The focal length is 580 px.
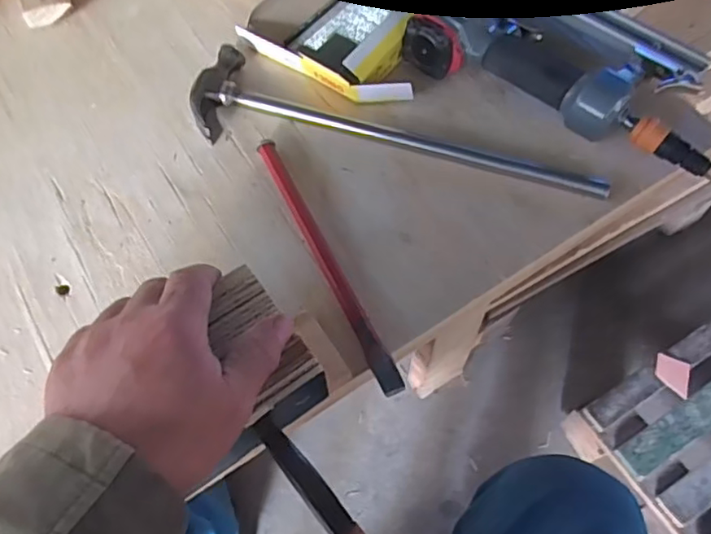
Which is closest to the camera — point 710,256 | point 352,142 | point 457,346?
point 352,142

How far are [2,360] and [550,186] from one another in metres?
0.446

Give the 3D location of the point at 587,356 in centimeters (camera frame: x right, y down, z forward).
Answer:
(43.6, 16.7, 109.5)

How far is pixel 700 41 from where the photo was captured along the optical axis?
0.941m

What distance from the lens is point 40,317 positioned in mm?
446

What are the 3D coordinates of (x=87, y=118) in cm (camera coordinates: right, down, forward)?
(-25.1, -13.9, 54.5)

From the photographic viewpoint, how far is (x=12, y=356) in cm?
43.2

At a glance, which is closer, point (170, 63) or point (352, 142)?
point (352, 142)

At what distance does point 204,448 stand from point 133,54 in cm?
45.2

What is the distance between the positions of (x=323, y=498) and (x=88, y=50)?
0.508m

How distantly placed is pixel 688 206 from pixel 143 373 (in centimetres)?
106.1

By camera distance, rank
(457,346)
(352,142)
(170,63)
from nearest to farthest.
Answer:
(352,142), (170,63), (457,346)

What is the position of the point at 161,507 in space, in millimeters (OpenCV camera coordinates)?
(-89, 110, 268)

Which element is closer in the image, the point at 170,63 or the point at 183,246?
the point at 183,246

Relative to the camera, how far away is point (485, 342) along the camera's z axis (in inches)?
42.39

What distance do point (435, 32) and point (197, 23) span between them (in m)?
0.260

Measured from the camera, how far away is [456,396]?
3.389 feet

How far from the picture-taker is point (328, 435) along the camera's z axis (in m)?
1.004

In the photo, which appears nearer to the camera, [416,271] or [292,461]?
[292,461]

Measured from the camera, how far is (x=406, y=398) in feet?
3.376

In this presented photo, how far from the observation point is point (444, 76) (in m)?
0.529

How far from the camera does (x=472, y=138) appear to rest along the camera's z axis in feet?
1.686

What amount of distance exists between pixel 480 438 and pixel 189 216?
2.332 ft
